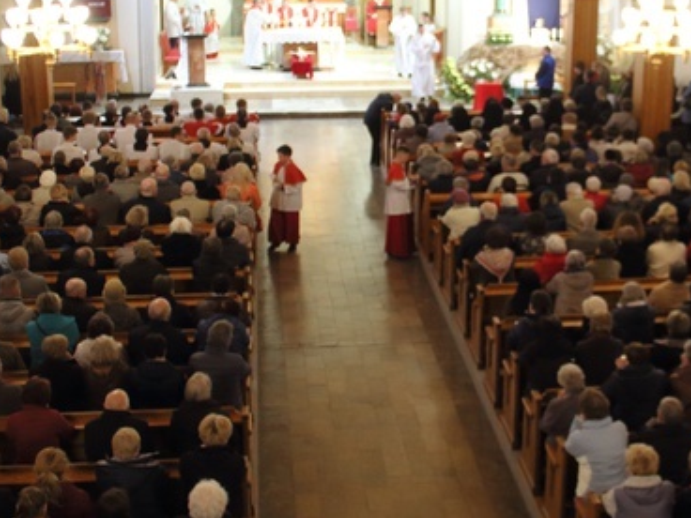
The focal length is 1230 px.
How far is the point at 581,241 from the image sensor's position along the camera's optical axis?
10.9 metres

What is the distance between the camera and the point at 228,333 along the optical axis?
829cm

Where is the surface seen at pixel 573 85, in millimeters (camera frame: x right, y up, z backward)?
(3744, 2853, -19935)

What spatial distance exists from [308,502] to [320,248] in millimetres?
6168

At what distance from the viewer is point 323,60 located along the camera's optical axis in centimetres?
2723

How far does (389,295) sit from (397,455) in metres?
3.72

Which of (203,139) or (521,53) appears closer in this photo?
(203,139)

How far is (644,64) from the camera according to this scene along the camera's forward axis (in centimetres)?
1785

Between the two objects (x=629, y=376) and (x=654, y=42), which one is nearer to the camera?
(x=629, y=376)

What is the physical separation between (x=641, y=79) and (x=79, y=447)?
12.6m

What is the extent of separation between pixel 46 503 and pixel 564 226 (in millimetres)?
6976

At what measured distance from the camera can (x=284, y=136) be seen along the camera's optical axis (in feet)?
69.1

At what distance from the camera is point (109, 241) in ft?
37.8

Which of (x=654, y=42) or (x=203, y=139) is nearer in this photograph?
(x=654, y=42)

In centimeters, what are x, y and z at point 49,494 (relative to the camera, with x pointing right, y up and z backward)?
(-150, -120, -641)

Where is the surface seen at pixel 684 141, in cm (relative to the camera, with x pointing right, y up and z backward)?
(465, 161, -1659)

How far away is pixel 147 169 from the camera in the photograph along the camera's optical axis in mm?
13457

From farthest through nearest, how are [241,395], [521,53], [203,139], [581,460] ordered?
[521,53] > [203,139] > [241,395] > [581,460]

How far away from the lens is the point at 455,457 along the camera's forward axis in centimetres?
942

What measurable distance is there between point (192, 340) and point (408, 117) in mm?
8307

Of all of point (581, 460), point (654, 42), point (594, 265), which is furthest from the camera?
point (654, 42)

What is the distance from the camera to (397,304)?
1272 centimetres

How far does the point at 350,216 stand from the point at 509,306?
20.0ft
